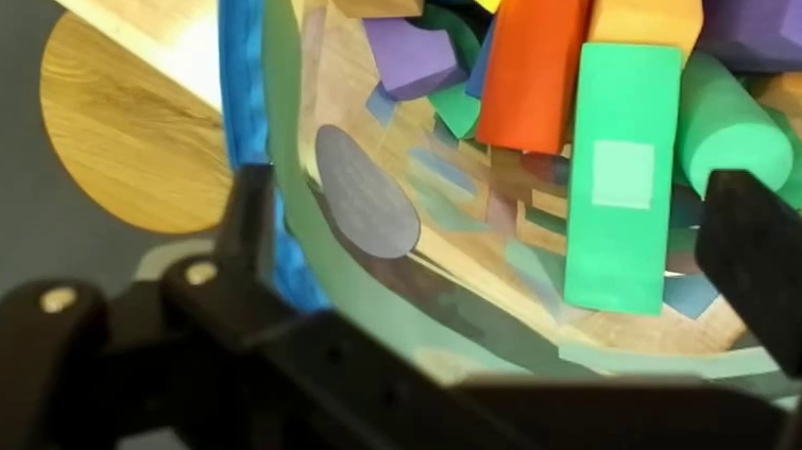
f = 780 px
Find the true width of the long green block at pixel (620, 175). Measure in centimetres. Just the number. 3.7
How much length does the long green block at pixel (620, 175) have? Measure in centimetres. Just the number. 10.4
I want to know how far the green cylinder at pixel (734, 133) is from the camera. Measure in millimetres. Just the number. 290
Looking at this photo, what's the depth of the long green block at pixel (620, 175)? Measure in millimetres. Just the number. 303
